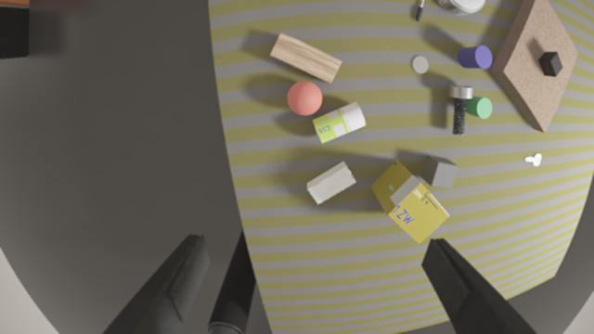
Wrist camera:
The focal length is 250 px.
Question: How far is the box located at (408, 202) from the ball located at (304, 98) in centimeters? Tell me briefly.
Answer: Estimated: 17.4 cm.

Question: The bolt located at (459, 106) — depth in centimeters? Tell me briefly.
Answer: I'd say 29.9 cm.

Question: How far is the block located at (330, 183) beyond the ball located at (304, 98) as seen from the camera in centimeters? Tell me briefly.
Answer: About 5.5 cm further away.

Question: Given the battery located at (339, 122) and the point at (537, 181), return the one closer to the camera. Tell me briefly.
Answer: The closer one is the battery located at (339, 122).

Question: depth of the point at (485, 80)
Give it in centimeters. Tell me briefly.
Answer: The camera is 30.5 cm from the point at (485, 80).

Question: Is the gap between the camera and the coin located at (419, 64) smaller than 20 cm?
Answer: No

Question: Please verify whether the lens is less than 60 cm from the box located at (408, 202).
Answer: Yes

